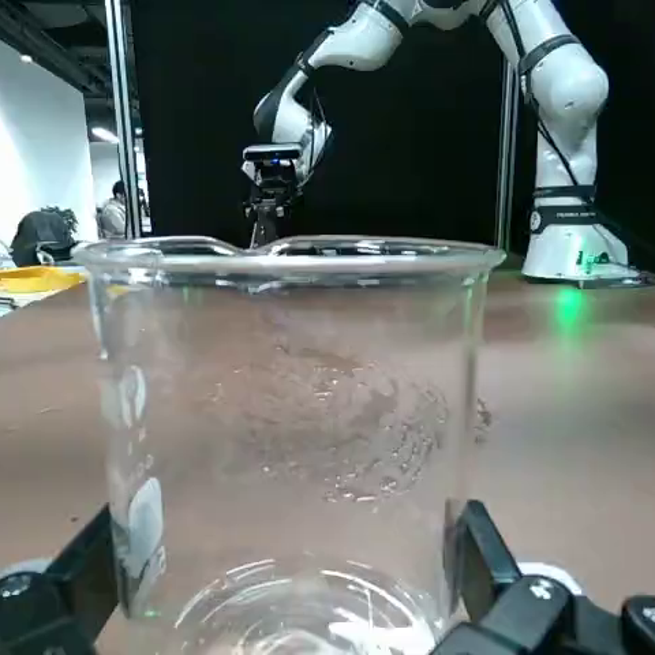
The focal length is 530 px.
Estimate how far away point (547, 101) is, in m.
0.930
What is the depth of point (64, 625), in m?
0.081
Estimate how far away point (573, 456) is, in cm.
32.6
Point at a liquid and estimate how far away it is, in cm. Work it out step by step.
Position in the image: (307, 606)
Opposite edges: (186, 605), (434, 605)
Apparent size = 434 − 186 = 248 px
True size ≈ 6.5 cm
Depth = focal length × true size ÷ apparent size = 530 × 6.5 ÷ 248 = 13.9 cm
